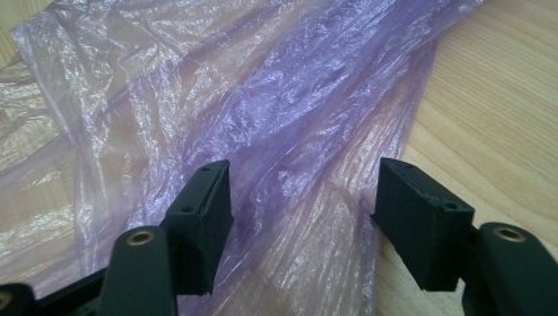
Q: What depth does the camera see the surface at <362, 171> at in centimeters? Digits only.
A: 12
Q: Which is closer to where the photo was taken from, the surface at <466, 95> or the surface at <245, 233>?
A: surface at <245, 233>
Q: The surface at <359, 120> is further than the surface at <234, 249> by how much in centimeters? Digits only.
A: 3
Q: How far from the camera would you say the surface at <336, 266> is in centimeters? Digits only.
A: 10
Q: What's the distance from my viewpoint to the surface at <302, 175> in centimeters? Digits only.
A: 12
